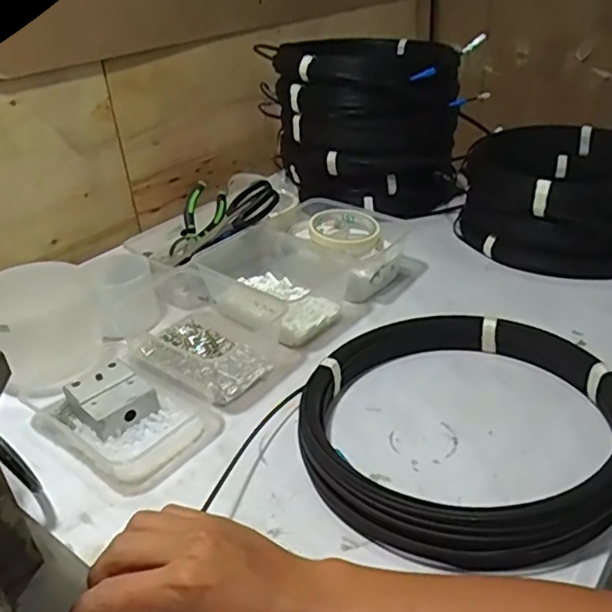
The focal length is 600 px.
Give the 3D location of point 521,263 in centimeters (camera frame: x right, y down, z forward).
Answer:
(27.8, -5.5, 77.6)

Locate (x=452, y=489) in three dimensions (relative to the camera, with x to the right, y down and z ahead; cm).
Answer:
(11.8, 14.7, 48.3)

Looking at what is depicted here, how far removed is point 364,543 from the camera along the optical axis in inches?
17.72

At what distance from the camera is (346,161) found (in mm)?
864

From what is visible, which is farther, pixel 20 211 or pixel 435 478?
pixel 20 211

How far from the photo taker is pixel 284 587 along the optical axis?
0.348 m

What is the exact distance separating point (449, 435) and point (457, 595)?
8.23 inches

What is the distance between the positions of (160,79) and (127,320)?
0.520 m

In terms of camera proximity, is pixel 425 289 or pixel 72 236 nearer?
pixel 425 289

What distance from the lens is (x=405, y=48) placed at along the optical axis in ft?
3.252

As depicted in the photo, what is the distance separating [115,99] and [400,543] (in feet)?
2.737

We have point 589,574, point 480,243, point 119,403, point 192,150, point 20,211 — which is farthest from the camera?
point 192,150

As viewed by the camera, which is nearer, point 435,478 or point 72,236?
point 435,478

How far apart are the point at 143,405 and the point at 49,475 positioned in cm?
10.0

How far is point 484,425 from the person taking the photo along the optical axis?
21.31 inches

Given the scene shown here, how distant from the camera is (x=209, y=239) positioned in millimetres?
782

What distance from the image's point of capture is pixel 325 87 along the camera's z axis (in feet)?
2.724

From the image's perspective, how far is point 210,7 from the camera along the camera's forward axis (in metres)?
1.052

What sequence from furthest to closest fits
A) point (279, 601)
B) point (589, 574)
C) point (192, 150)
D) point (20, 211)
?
point (192, 150) > point (20, 211) > point (589, 574) > point (279, 601)

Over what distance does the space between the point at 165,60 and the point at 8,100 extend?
0.280 metres

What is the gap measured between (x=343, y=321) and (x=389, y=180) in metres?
0.285

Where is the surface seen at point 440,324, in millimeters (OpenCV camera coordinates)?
(143, 20, 640)

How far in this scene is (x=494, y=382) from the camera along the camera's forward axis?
590mm
